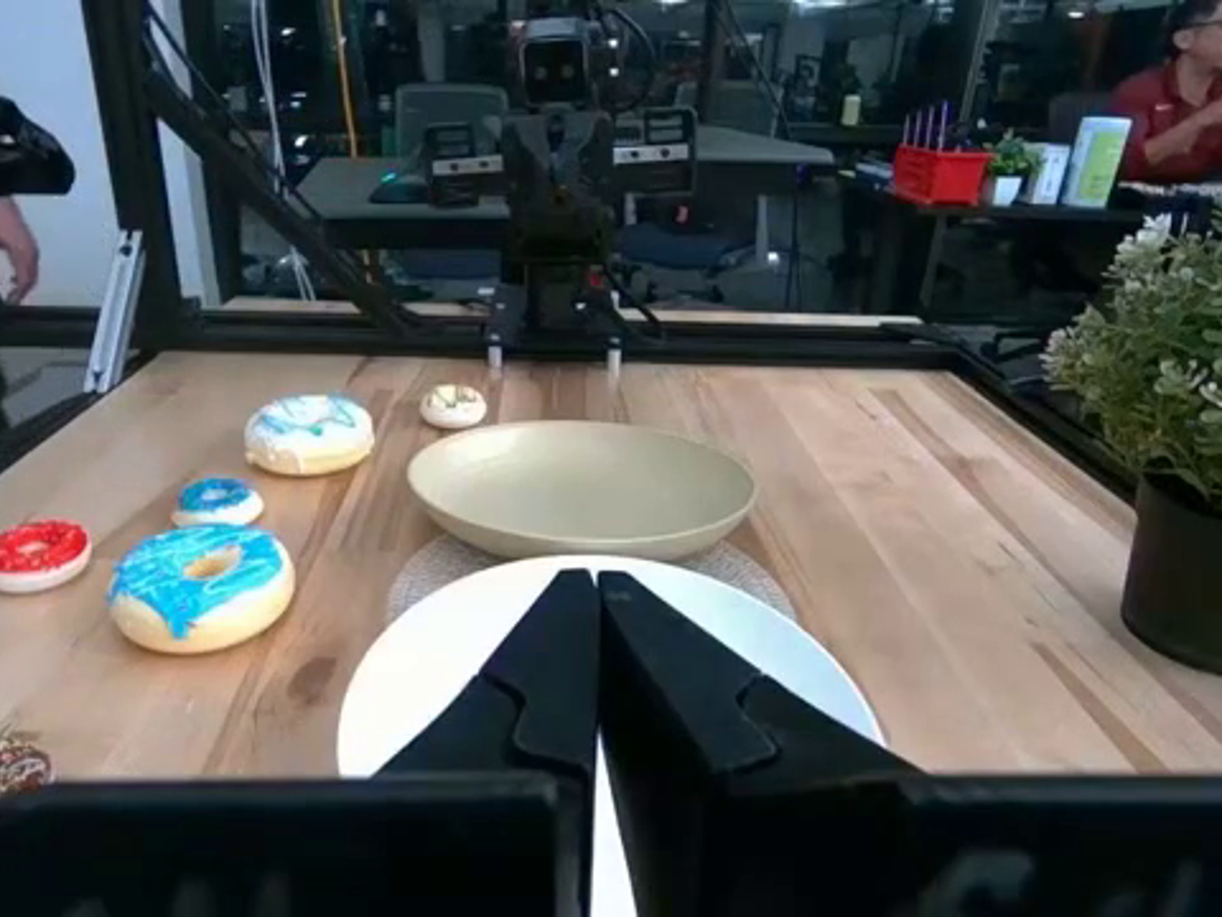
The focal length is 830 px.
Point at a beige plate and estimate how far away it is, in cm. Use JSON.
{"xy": [540, 487], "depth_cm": 50.5}
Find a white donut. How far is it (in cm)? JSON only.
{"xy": [309, 434], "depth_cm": 53.0}
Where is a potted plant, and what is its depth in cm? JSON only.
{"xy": [1190, 365], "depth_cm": 32.4}
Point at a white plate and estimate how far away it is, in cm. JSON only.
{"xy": [434, 648], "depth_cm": 33.8}
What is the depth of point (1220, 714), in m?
0.348
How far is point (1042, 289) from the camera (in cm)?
276.3
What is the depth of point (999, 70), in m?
3.076
